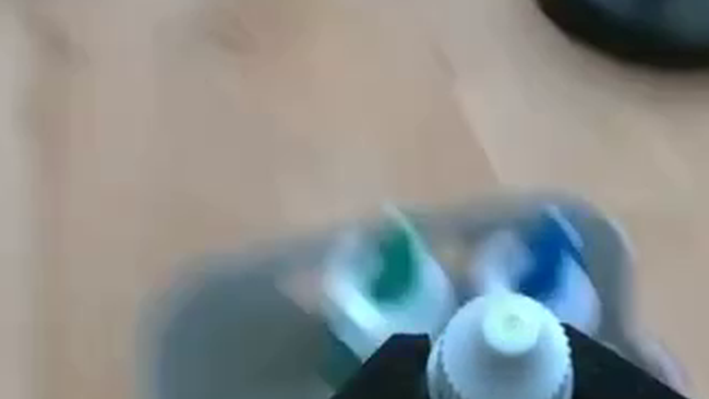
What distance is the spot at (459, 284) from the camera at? 174 mm
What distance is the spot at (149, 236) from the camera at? 294 mm
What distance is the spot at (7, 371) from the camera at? 255 mm
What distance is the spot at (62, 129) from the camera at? 330 mm
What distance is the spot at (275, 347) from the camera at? 234 mm
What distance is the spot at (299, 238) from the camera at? 296 mm
